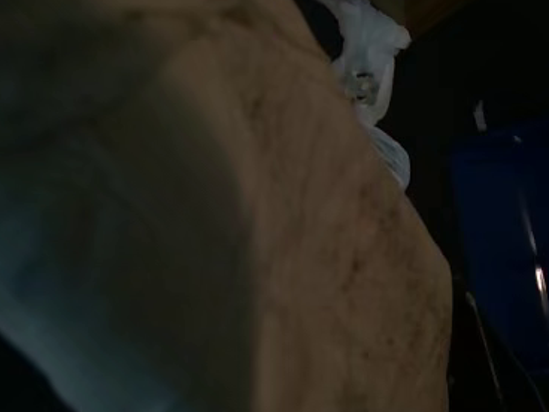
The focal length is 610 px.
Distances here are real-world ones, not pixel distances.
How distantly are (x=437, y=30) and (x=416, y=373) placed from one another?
0.64 meters

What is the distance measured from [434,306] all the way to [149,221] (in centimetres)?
3.7

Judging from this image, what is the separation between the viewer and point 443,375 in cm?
7.0

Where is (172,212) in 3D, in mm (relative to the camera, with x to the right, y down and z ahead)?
(-9, 1, 55)

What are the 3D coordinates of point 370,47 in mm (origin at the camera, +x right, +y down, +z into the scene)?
(102, -169, 632)

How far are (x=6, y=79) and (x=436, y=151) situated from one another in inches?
24.13

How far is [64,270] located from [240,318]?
17mm

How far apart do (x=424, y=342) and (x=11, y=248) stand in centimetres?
4.5

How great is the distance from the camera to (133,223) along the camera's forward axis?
54 mm

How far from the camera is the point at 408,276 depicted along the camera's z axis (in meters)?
0.07

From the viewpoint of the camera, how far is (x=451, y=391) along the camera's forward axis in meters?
0.07

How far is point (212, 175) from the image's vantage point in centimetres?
5.8

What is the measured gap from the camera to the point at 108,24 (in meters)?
0.05

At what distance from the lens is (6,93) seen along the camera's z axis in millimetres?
49

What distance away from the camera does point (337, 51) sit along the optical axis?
0.64 m

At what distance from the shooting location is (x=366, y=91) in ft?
2.09

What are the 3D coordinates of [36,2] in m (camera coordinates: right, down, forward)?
(-0.019, -0.016, 0.049)

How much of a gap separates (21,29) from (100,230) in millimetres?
17
